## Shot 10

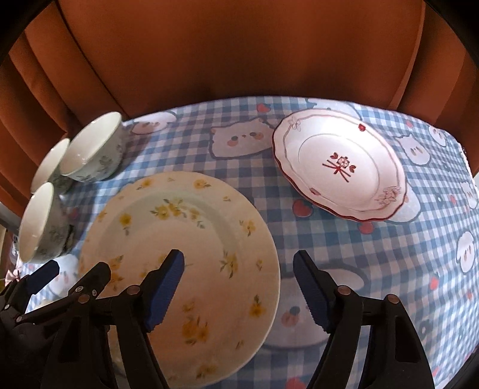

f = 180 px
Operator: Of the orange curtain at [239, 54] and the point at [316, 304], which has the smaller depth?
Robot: The point at [316, 304].
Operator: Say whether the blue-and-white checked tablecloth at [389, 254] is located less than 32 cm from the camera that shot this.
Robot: Yep.
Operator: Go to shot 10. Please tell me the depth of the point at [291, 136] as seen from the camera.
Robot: Around 20.9 cm.
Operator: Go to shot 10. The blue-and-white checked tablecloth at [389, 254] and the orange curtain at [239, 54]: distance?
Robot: Around 34.9 cm.
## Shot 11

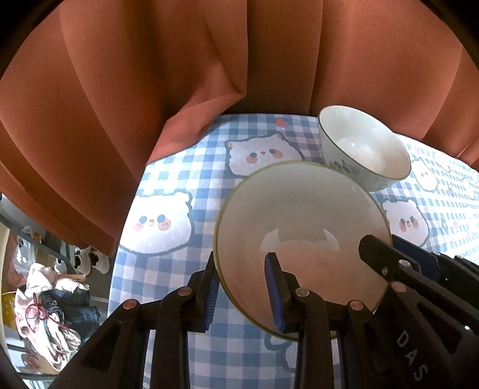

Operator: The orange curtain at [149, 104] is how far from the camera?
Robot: Around 25.4 cm.
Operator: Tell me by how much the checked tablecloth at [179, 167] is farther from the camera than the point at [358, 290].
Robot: Around 12.8 cm.
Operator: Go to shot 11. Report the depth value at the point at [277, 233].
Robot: Around 15.3 cm.
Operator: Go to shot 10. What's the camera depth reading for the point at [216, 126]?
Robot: Around 26.9 cm.
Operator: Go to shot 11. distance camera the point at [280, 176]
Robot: Around 13.5 cm.
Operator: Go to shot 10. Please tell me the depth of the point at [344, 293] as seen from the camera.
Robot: Around 6.8 cm.
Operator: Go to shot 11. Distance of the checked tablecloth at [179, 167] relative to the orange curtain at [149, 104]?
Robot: Around 14.9 cm.
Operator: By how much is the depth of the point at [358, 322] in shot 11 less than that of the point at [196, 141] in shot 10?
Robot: 20.4 cm.
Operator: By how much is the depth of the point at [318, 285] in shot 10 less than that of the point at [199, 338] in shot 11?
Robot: 5.7 cm.
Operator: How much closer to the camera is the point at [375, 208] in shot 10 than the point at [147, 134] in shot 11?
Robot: 12.8 cm.
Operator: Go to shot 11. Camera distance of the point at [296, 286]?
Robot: Around 8.1 cm.
